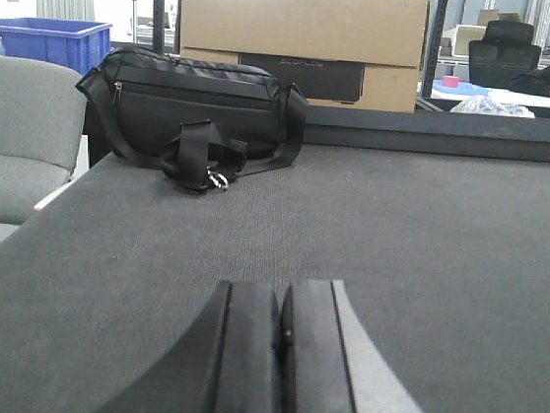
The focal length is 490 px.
<question>Give the depth of the large cardboard box near (303, 29) relative to the camera. Answer in a sentence.</question>
<answer>The camera sees the large cardboard box near (303, 29) at a depth of 86.4 cm.</answer>
<question>How far off is point (193, 200) from whoever took this picture? Answer in a sentence.</question>
<answer>The depth of point (193, 200) is 61.6 cm.</answer>
<question>If you measured straight from point (407, 298) to the blue bin near (46, 40) with a ruler, what would you get? Answer in a sentence.</question>
<answer>The distance of point (407, 298) from the blue bin near (46, 40) is about 131.6 cm.</answer>
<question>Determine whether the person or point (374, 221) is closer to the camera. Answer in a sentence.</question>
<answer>I don't see a person.</answer>
<question>Out of point (107, 343) and point (87, 217), which is closer in? Answer in a sentence.</question>
<answer>Between point (87, 217) and point (107, 343), the nearer to the camera turns out to be point (107, 343).</answer>
<question>Is there a grey chair in view?</question>
<answer>yes</answer>
